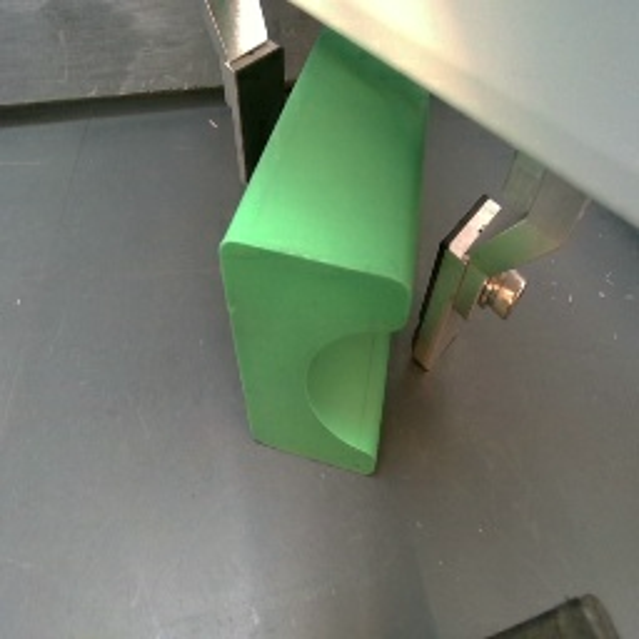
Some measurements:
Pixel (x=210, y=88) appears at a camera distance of 208 millimetres.
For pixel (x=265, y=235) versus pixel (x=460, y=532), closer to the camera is pixel (x=265, y=235).
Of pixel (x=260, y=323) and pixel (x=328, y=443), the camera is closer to pixel (x=260, y=323).
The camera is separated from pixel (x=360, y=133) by 89 millimetres.
